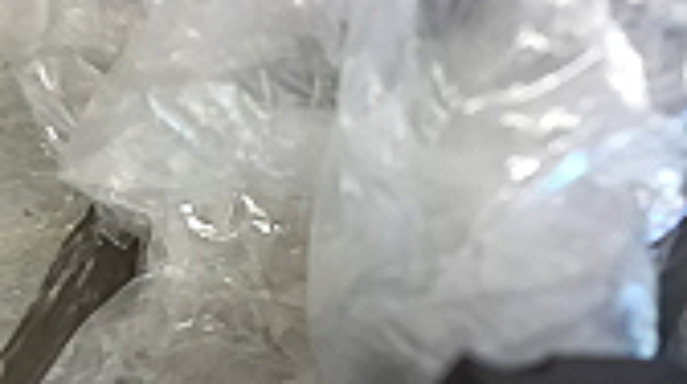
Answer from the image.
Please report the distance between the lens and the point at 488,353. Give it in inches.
approximately 4.5 in

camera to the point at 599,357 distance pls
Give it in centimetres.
approximately 7.8 cm

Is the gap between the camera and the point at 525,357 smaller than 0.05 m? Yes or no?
no

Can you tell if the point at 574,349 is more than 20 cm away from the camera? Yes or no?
no

